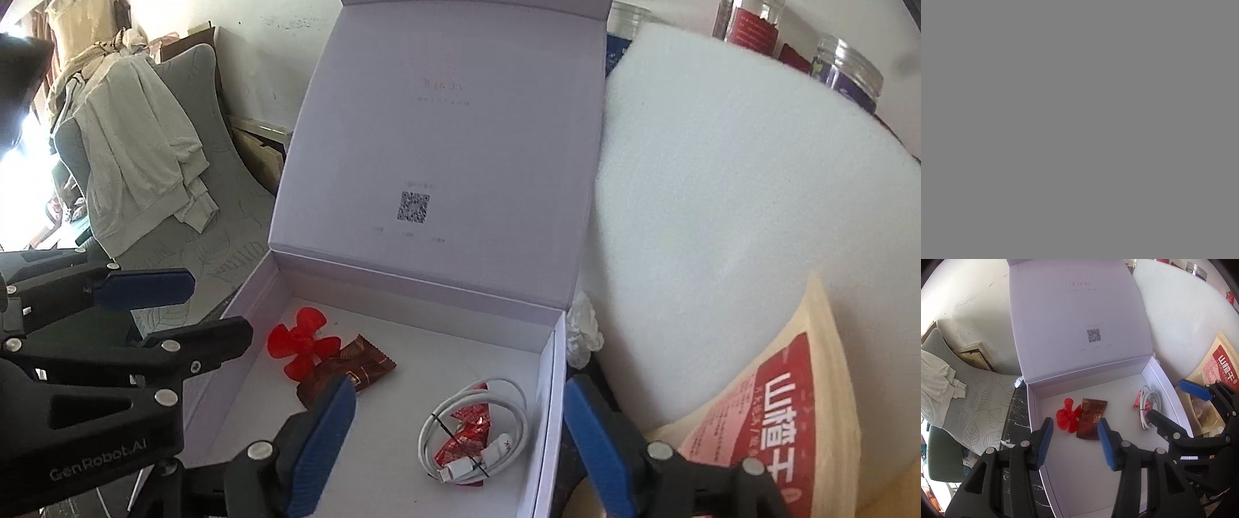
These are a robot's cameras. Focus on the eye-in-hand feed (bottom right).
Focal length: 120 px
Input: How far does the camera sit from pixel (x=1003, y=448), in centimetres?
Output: 17.1 cm
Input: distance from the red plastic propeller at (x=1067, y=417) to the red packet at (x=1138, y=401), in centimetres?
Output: 12.0 cm
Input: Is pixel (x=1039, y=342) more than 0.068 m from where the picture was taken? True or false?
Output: True
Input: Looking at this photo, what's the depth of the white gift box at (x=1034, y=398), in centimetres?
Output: 17.9 cm
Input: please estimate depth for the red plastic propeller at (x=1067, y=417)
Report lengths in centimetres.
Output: 16.9 cm
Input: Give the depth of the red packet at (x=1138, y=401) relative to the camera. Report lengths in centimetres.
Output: 18.6 cm
